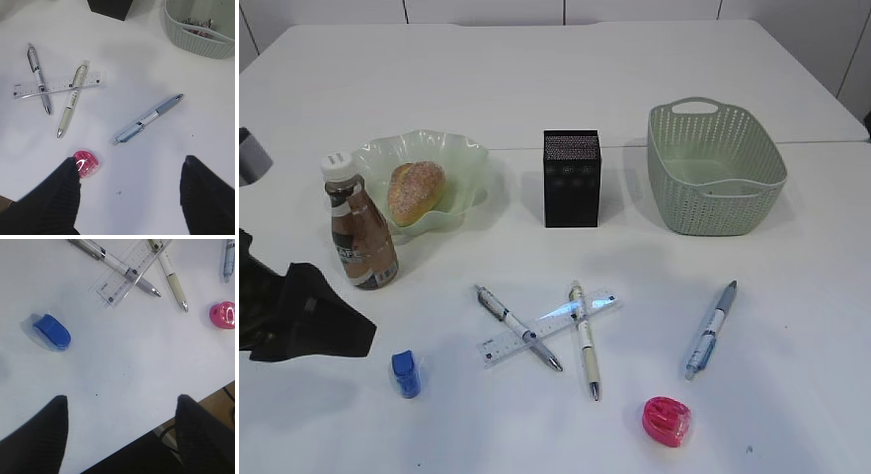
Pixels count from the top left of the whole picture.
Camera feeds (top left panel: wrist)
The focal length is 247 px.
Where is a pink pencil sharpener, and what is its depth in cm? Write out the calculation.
Position in the image: (85, 163)
Edges: (83, 150), (91, 173)
Apparent size = √((91 − 83)² + (173 − 150)²) = 24 px
Actual size ≈ 4.0 cm
Distance = focal length × actual size / apparent size = 247 × 4.0 / 24 = 41.2 cm
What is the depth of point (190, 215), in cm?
10.5
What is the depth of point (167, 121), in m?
0.423
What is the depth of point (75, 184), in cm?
11.1
